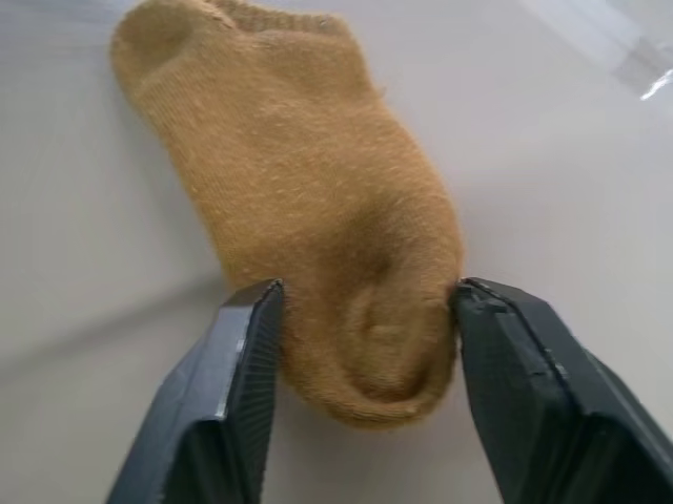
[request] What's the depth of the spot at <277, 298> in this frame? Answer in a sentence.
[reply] The camera is separated from the spot at <277, 298> by 9.2 cm.
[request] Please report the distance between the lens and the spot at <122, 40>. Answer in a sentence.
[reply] The depth of the spot at <122, 40> is 14.7 cm.
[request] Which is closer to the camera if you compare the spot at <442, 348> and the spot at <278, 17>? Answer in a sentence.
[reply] Looking at the spot at <442, 348> and the spot at <278, 17>, what sits nearer the lens is the spot at <442, 348>.
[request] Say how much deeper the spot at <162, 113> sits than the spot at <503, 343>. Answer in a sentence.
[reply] Along the viewing axis, the spot at <162, 113> lies beyond the spot at <503, 343> by 5.8 cm.
